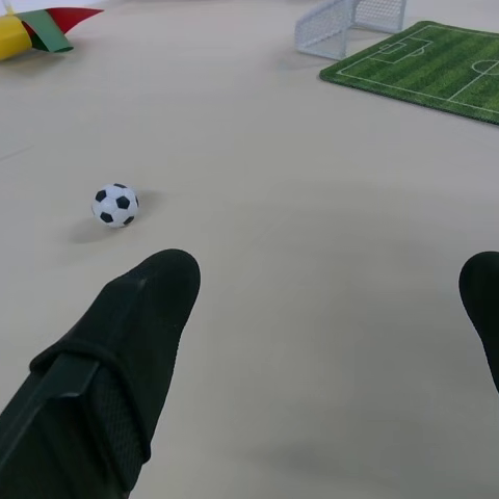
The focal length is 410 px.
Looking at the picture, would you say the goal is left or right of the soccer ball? right
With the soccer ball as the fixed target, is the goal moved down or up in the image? down
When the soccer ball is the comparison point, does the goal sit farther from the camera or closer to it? farther
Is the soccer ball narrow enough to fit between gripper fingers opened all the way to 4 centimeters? yes
